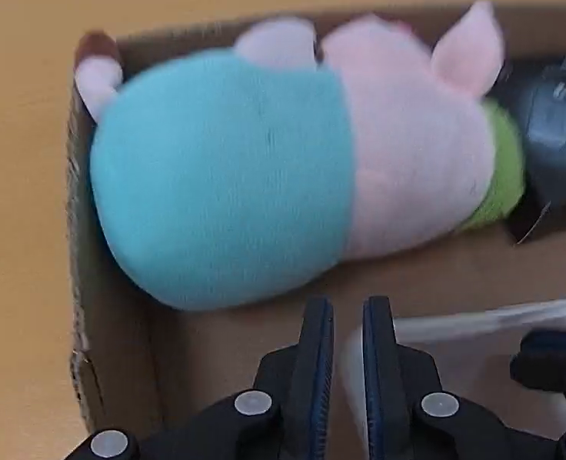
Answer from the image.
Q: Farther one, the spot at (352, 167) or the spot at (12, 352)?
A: The spot at (12, 352) is deeper.
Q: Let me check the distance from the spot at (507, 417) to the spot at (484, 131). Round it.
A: Around 14 centimeters, point to point.
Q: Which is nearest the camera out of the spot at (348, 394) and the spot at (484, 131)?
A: The spot at (484, 131) is the nearer one.
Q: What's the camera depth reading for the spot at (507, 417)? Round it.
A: Close to 20 centimeters.
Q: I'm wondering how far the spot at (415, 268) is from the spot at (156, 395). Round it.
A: My estimate is 14 centimeters.
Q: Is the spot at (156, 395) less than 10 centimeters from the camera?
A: No
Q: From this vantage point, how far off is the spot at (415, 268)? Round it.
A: Approximately 23 centimeters.
